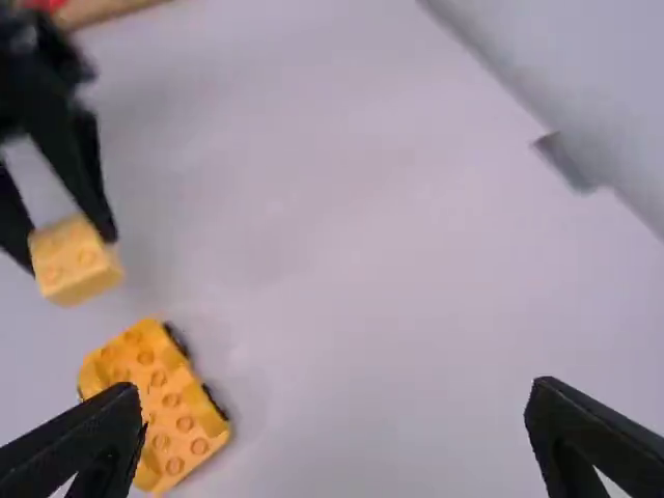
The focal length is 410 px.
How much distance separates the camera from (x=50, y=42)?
7.44 inches

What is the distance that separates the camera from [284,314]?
29.6cm

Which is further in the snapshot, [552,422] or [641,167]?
[641,167]

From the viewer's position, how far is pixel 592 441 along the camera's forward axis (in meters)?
0.07

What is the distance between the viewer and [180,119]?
366mm

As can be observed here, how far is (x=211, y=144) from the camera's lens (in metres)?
0.36

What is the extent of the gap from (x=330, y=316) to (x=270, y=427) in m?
0.09

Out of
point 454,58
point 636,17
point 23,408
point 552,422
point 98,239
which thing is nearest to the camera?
point 552,422

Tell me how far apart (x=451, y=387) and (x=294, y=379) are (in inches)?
4.30

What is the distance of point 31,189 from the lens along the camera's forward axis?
1.077 feet

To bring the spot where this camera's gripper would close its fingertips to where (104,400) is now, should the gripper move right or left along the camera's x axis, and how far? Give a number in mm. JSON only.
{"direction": "left", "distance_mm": 47}

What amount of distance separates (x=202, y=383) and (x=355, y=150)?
0.23 metres

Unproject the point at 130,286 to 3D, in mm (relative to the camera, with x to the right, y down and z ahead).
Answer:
(-150, 24, 299)

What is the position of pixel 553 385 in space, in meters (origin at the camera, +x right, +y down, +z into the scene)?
(0.046, 0.028, 0.085)

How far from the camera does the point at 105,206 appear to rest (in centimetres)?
21.9

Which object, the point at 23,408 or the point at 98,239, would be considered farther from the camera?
the point at 23,408

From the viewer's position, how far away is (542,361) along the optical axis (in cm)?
29.3

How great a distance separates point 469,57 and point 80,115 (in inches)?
14.84

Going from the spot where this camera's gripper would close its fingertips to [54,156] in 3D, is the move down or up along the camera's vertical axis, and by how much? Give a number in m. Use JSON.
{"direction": "up", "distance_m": 0.082}

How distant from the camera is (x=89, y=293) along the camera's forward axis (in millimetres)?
212

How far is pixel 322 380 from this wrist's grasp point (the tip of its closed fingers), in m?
0.19

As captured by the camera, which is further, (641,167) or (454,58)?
(454,58)

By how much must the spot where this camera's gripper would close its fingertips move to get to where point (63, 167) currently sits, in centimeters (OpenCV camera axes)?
(-13.1, -7.7, 10.0)

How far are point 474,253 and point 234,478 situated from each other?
0.24m

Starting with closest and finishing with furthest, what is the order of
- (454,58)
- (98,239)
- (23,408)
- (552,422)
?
(552,422) < (98,239) < (23,408) < (454,58)

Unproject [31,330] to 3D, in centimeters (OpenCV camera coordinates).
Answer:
(-21.1, 5.4, 28.1)

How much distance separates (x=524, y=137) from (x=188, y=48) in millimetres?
341
